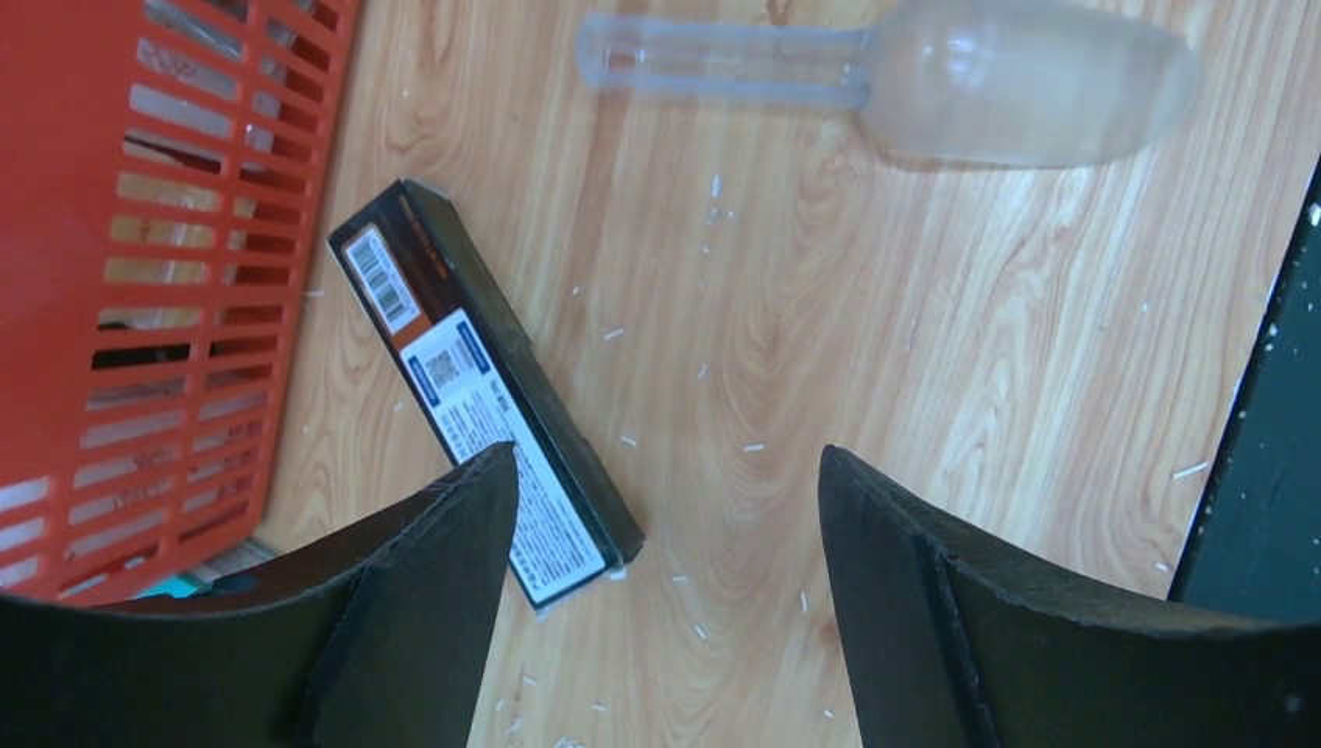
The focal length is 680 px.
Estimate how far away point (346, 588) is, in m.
0.07
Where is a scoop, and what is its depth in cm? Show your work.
Location: (983, 81)
Endpoints: (589, 83), (1197, 83)
Apparent size = 1197 - 589 = 608 px
True size ~ 23.7 cm
Depth = focal length * true size / apparent size = 680 * 23.7 / 608 = 26.5 cm
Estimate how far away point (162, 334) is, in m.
0.26
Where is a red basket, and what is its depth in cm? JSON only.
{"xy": [172, 100], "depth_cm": 24.2}
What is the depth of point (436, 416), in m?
0.28
